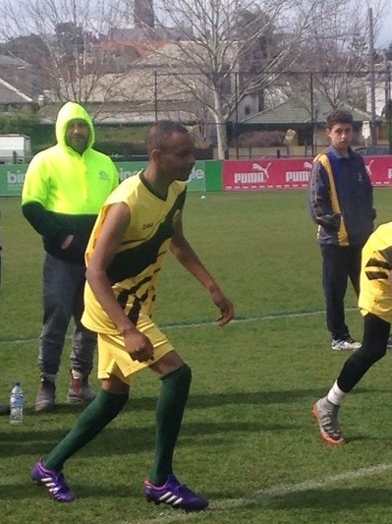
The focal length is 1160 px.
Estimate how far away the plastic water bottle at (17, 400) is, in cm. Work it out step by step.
Edges: (17, 381), (16, 424)
Actual size: about 26.9 cm
Size in pixels = sqrt((17 - 16)^2 + (424 - 381)^2) = 43 px
Distance from the camera = focal length * actual size / size in pixels = 1160 * 26.9 / 43 = 725.7 cm
